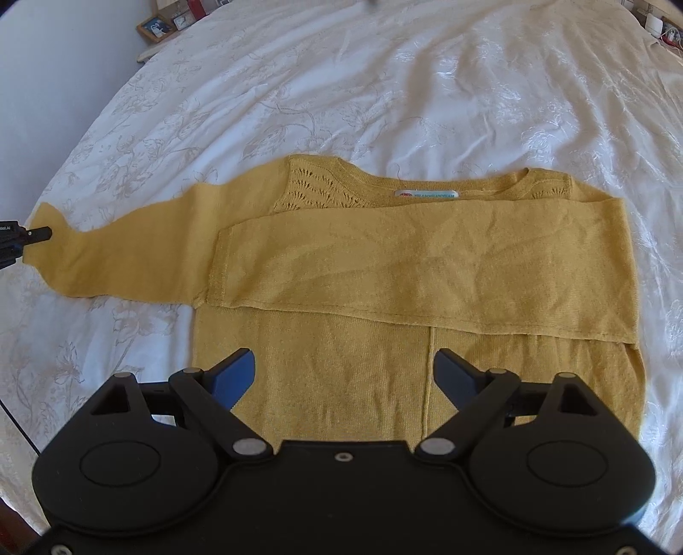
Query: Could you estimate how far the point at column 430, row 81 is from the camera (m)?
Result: 0.356 m
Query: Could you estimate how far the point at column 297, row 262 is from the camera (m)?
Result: 0.277 m
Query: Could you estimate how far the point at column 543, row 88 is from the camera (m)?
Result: 0.341 m
